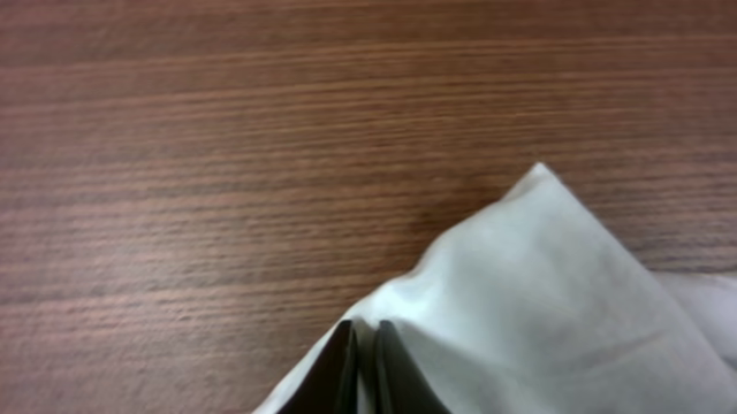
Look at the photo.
**camera to point <707, 255> distance pls
Give it in m. Reply in plain English.**
The range from the camera to point <707, 255> is 0.113 metres.

**Depth of point <296, 374> from the viewer in m? Reply in plain English.**
Looking through the camera, point <296, 374> is about 0.102 metres away.

**Who's closer to the camera, point <668, 115> or point <522, 244>? Reply in plain English.**
Out of point <668, 115> and point <522, 244>, closest to the camera is point <522, 244>.

**distance from camera to point <381, 92> in m? Reply in plain English.**
In camera coordinates, point <381, 92> has a depth of 0.122 metres.

**How far is point <602, 162> away from point <296, 374> in m? Reply in plain English.**
The estimated distance from point <296, 374> to point <602, 162> is 0.113 metres.

